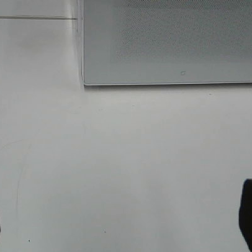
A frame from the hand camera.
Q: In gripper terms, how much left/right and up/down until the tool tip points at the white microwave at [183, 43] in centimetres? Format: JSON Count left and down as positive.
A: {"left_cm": -10.7, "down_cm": -3.5}
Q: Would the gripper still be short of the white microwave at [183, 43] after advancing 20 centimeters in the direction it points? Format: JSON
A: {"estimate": true}
